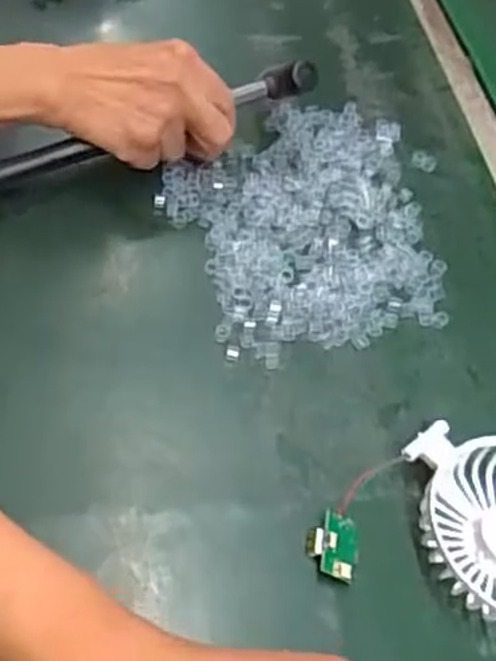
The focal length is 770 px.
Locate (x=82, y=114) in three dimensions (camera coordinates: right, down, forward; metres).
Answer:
(-0.103, -0.134, 0.463)

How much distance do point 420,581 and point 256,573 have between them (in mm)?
82

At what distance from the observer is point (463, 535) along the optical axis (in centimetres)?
42.4

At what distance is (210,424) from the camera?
443 millimetres

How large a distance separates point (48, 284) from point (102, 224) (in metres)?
0.055

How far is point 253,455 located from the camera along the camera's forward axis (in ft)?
1.425

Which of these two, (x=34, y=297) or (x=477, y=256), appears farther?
(x=477, y=256)

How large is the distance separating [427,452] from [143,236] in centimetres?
21.6

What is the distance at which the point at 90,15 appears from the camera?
601 mm

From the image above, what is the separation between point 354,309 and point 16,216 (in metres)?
0.224

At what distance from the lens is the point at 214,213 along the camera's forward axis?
511 millimetres

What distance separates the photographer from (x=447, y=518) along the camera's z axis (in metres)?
0.426

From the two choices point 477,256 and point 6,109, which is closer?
point 6,109

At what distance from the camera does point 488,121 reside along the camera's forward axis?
23.96 inches

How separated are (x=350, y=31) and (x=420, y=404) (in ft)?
1.095

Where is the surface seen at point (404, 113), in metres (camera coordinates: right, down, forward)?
(0.117, -0.166, 0.597)

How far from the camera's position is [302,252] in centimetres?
50.4

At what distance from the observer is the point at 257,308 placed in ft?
1.570

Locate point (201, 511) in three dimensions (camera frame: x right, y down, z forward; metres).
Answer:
(-0.026, 0.095, 0.422)

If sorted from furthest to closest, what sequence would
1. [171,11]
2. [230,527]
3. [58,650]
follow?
1. [171,11]
2. [230,527]
3. [58,650]

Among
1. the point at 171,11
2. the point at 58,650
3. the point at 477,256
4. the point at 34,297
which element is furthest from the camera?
the point at 171,11

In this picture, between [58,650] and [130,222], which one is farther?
[130,222]

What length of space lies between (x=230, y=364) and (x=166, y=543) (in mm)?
111
